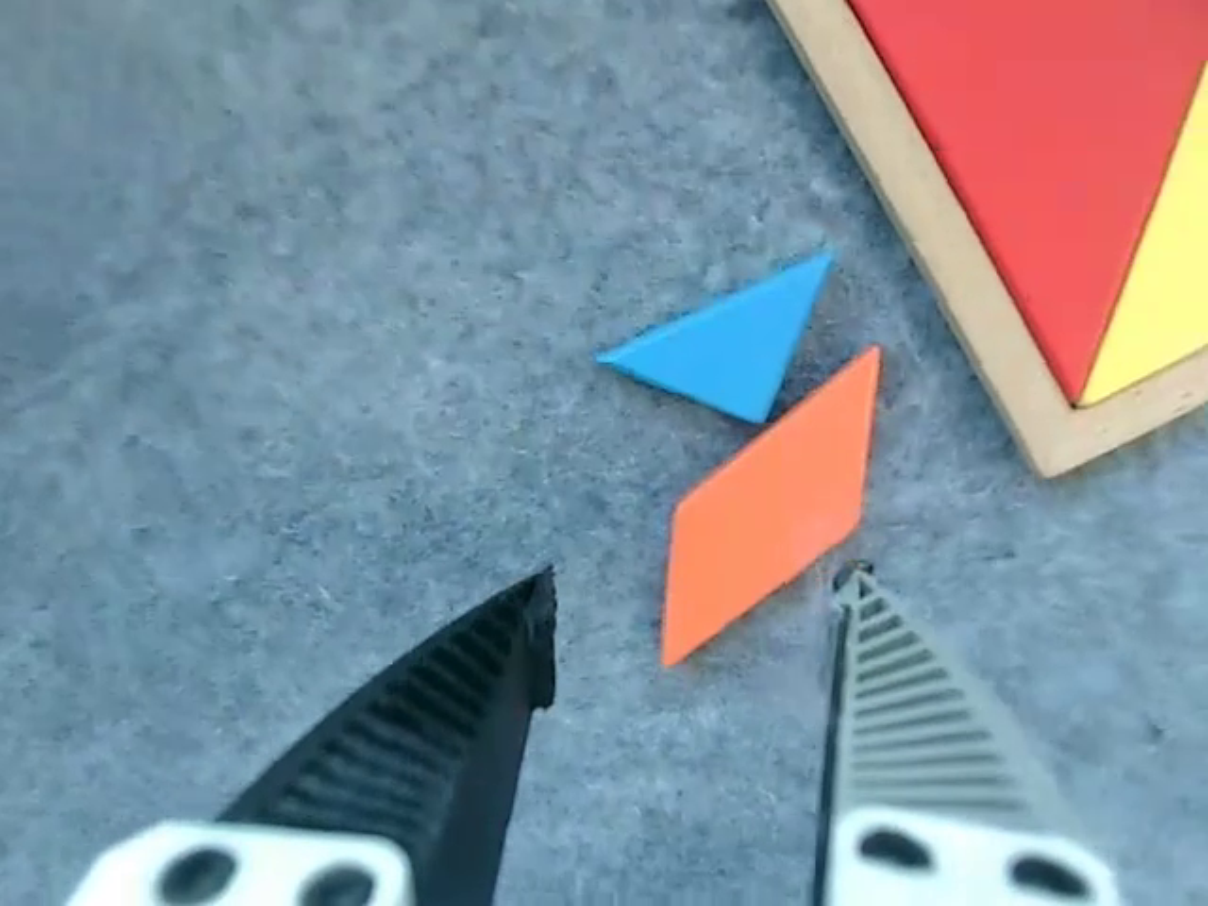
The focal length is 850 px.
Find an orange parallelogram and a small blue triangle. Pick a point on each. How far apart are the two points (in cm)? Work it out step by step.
Orange parallelogram: pixel (748, 529), depth ≈ 16.3 cm
Small blue triangle: pixel (723, 357), depth ≈ 15.7 cm
Offset across the image ≈ 3.3 cm
Depth offset = 16.3 − 15.7 = 0.6 cm
Total distance = √(offset across the image² + depth offset²) = √(3.3² + 0.6²) = 3.4 cm
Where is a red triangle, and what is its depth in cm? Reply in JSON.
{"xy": [1050, 104], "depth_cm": 14.1}
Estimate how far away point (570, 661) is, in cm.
18.4
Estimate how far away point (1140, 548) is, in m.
0.162
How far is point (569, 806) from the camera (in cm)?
19.1
